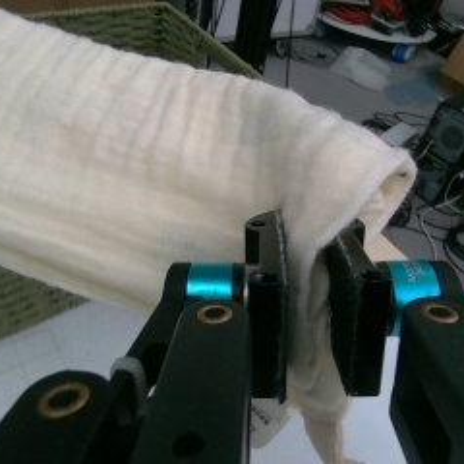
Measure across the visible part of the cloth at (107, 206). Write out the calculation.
True span ≈ 9.9 cm
Edge pixels: (65, 288), (183, 64)
Span in pixels = √((183 − 65)² + (288 − 64)²) = 253 px
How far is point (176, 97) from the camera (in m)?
0.164
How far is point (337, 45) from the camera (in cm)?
256.9
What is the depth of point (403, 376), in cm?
7.2
